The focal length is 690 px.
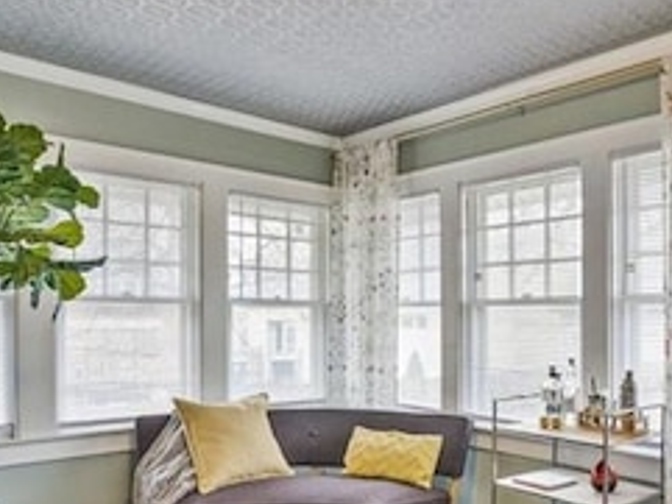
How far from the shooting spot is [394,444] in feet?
12.2

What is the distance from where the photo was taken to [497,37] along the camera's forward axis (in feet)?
10.4

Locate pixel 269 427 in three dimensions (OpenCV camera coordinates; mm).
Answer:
(-336, 1014, 3985)

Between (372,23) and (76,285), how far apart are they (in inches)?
66.8

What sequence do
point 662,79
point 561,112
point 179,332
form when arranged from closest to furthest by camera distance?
point 662,79 < point 561,112 < point 179,332

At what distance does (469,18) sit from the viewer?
2996 mm

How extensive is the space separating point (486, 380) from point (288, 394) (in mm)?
1405

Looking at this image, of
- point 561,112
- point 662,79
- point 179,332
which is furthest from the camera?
point 179,332

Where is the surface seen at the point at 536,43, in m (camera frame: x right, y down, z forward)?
(0.95, -0.95, 3.19)

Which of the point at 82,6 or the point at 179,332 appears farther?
the point at 179,332

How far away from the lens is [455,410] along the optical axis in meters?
3.95

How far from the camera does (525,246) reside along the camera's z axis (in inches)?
145

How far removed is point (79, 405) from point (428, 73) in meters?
2.53

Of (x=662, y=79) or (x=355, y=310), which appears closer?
(x=662, y=79)

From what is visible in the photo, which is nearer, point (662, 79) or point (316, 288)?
point (662, 79)

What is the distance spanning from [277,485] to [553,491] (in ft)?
4.85

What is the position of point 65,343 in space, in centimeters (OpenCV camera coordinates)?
(-134, 51, 395)

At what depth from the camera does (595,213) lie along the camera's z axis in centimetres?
325

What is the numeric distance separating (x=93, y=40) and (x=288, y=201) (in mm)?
1478

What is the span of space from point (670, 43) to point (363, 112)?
1.93 metres

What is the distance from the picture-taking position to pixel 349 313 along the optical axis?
4.62 m

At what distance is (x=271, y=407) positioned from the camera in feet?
14.2

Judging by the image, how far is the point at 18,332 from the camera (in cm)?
378
